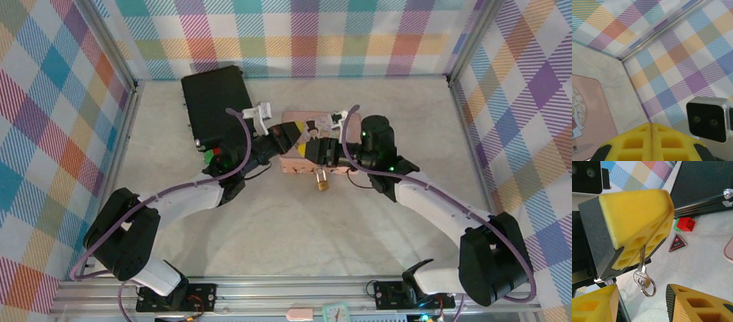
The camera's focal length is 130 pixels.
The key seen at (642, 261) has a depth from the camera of 10 cm.
